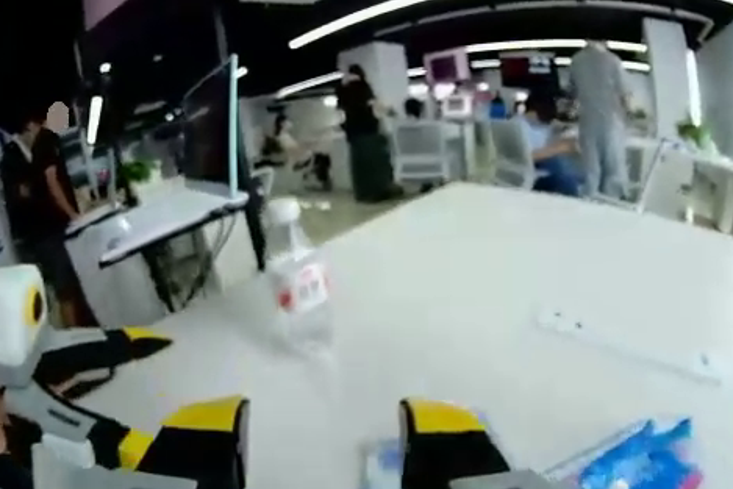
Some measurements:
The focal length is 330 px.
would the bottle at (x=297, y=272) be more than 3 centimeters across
Yep.
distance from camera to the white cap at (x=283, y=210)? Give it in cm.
31.9
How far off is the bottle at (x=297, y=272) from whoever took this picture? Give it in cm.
33.0
